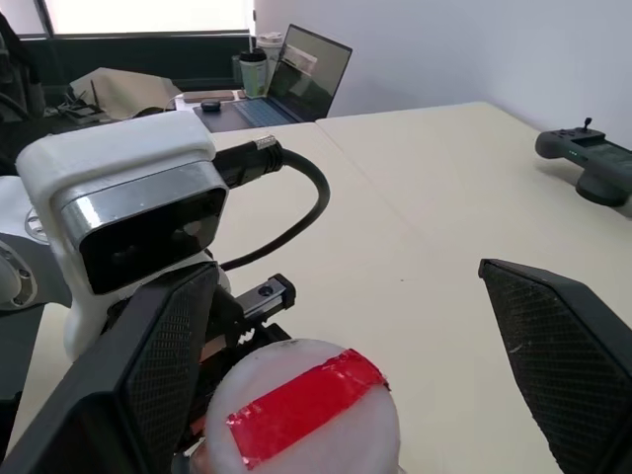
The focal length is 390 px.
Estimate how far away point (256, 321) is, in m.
0.154
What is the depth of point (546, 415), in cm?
7.4
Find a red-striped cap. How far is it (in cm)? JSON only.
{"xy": [301, 416], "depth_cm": 8.8}
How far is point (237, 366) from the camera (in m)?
0.103
